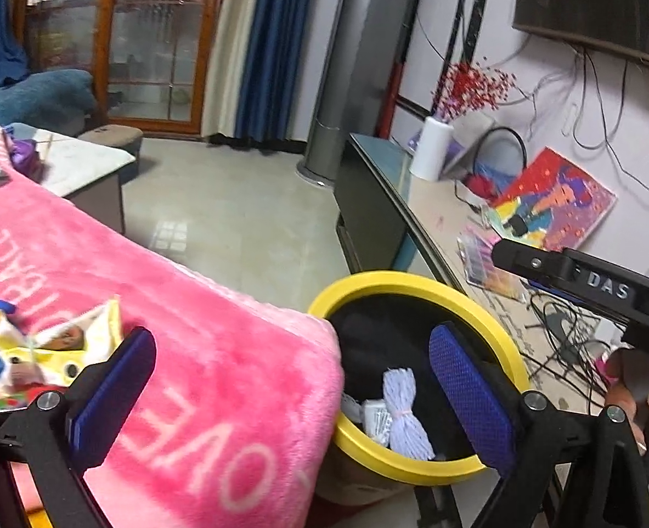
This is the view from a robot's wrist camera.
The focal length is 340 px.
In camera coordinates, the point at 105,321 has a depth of 18.0 centimeters.
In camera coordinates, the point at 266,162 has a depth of 195.4 centimeters.
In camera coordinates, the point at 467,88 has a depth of 88.1 centimeters.
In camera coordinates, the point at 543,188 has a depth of 75.1 centimeters.
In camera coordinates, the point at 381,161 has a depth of 107.0 centimeters.
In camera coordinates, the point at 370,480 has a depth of 30.2 centimeters.
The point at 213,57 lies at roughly 157.9 centimeters from the camera.
